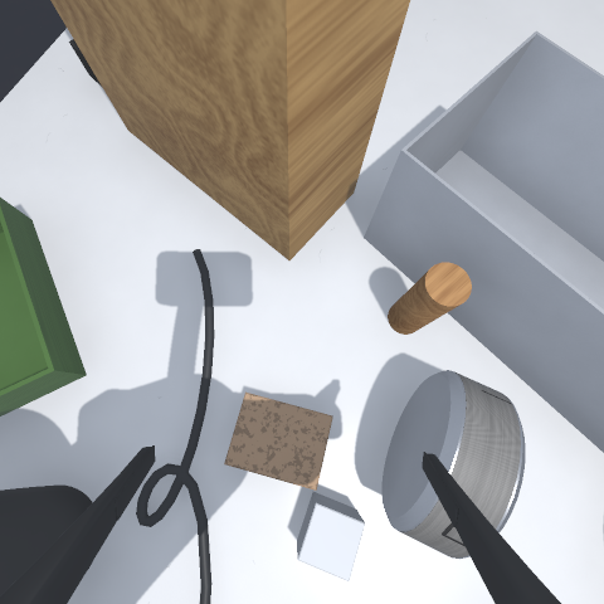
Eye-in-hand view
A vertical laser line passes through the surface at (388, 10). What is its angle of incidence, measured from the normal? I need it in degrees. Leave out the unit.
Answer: 90
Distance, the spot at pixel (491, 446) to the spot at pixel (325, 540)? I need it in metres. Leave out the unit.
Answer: 0.10
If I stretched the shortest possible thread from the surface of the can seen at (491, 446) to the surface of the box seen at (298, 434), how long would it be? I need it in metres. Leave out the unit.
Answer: 0.04
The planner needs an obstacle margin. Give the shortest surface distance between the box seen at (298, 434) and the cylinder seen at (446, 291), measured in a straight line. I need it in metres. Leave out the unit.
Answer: 0.07
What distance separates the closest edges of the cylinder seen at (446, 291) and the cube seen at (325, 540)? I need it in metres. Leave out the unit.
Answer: 0.11
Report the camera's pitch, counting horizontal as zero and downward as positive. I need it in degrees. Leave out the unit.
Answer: 74
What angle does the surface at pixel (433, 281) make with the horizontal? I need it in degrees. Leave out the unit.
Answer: 1
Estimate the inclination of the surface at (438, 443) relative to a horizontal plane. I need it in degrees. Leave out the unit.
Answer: 89
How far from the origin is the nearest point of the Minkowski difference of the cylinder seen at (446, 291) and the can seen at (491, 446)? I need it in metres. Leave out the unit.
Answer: 0.03
